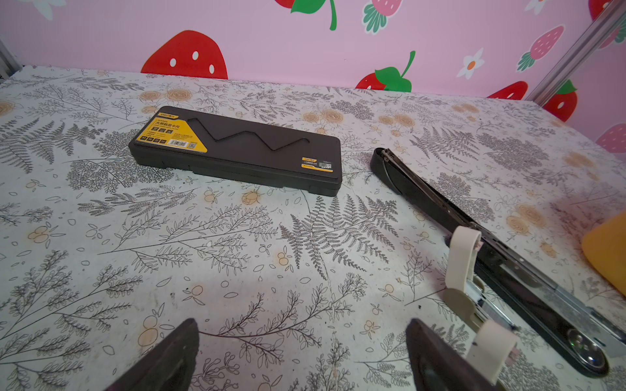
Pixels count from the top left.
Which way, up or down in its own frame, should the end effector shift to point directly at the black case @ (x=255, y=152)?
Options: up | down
up
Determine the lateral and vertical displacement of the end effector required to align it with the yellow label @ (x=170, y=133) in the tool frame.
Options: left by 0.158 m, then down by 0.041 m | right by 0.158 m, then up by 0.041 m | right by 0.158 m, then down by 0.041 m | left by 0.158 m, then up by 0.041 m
left by 0.158 m, then up by 0.041 m
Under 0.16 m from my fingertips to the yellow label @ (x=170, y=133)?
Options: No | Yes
No
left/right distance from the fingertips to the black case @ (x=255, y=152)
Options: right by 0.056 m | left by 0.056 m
left by 0.056 m
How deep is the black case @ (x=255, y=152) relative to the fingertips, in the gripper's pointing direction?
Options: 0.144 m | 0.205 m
0.205 m
